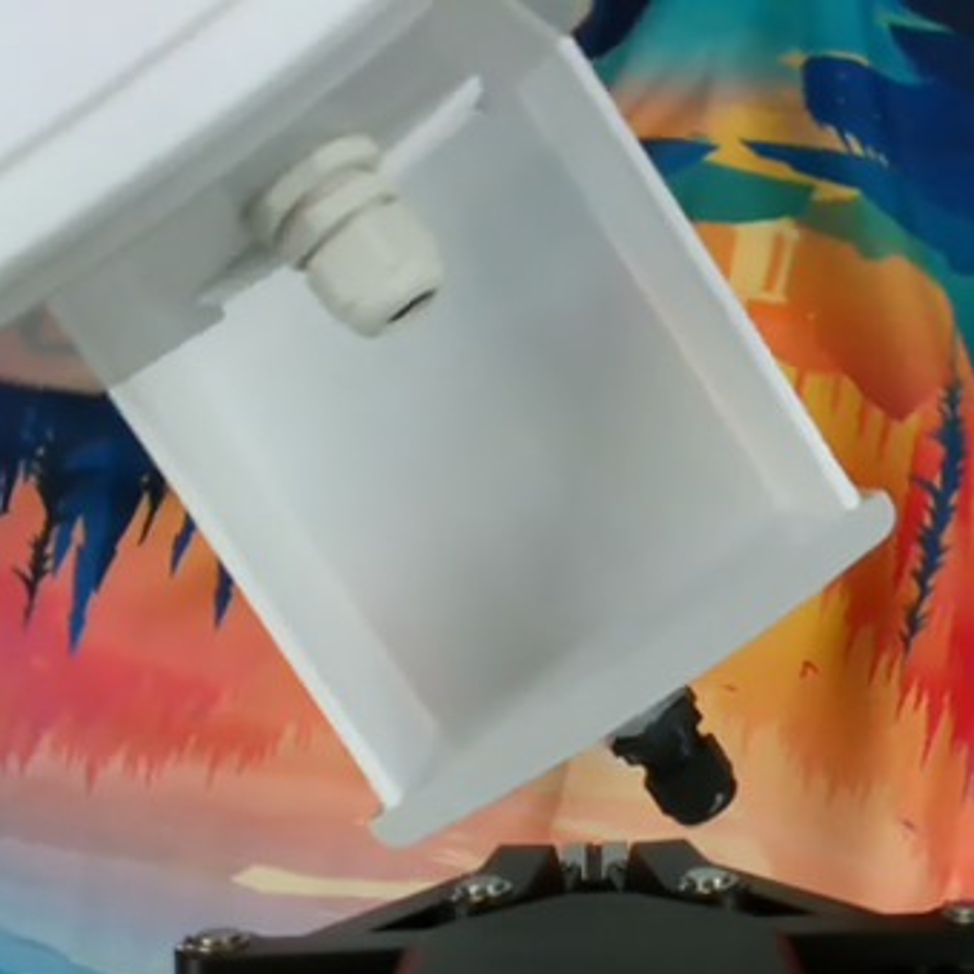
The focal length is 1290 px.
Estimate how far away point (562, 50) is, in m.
0.34
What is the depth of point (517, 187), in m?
0.43
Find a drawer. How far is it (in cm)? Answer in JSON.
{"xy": [494, 456], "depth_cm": 43.2}
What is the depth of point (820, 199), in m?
0.44
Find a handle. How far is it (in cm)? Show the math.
Position in the image: (677, 766)
Opposite edges: (646, 713), (712, 817)
Size in pixels = sqrt((712 - 646)**2 + (817 - 713)**2) = 123 px
Actual size ~ 3.7 cm
Depth = focal length * actual size / size in pixels = 1290 * 3.7 / 123 = 38.8 cm
